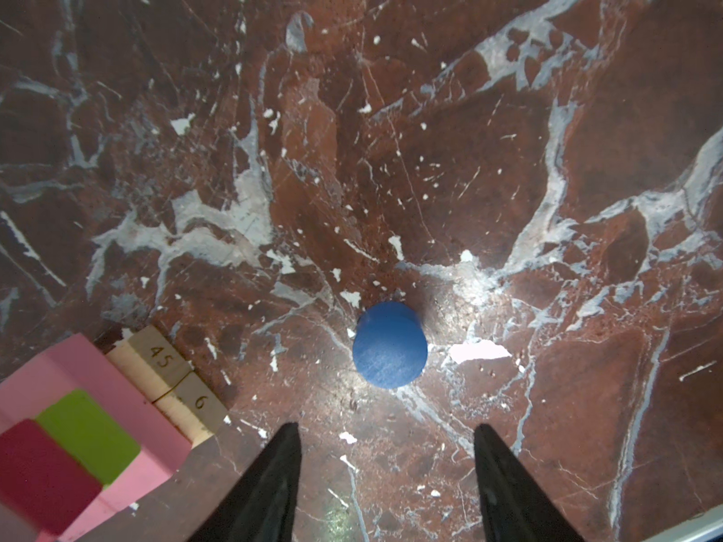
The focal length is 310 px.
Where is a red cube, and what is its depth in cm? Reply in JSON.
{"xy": [30, 468], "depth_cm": 8.4}
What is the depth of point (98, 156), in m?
0.114
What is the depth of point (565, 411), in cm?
14.8
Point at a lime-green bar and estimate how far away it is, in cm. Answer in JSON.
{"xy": [88, 434], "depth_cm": 9.9}
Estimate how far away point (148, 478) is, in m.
0.115
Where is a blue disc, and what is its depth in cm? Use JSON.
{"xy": [389, 344], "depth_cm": 11.9}
